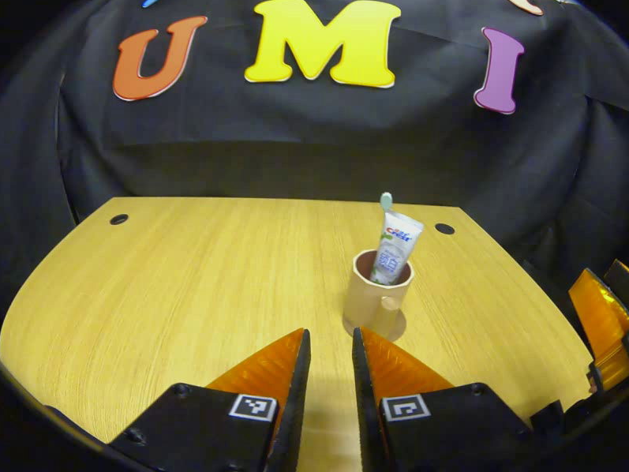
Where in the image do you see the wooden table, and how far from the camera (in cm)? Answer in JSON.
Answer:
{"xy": [181, 281], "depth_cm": 34.8}

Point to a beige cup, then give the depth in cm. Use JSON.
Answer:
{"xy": [375, 301], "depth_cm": 25.7}

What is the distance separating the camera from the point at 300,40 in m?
0.360

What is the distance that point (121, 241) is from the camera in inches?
16.25

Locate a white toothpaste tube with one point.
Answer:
(395,251)

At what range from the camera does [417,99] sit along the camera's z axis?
42.4 centimetres

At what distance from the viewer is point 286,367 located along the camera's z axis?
3.86 inches

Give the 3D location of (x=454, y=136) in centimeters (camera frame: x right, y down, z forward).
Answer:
(31.8, -26.0, 47.5)

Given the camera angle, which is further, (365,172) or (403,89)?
(365,172)

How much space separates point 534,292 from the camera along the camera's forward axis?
329 millimetres

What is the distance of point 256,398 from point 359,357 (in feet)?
0.185

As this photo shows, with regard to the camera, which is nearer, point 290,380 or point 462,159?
point 290,380

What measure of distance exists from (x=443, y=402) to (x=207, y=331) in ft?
0.961

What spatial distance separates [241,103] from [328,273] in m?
0.429

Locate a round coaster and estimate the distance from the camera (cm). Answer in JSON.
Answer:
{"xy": [395, 331], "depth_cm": 29.2}

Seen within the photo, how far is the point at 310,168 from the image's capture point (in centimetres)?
54.7

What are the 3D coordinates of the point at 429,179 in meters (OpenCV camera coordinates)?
(0.275, -0.154, 0.547)

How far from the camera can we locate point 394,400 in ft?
0.217

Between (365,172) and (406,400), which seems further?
(365,172)

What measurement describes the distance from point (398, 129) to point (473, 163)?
8.92 inches

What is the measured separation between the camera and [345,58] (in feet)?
1.251
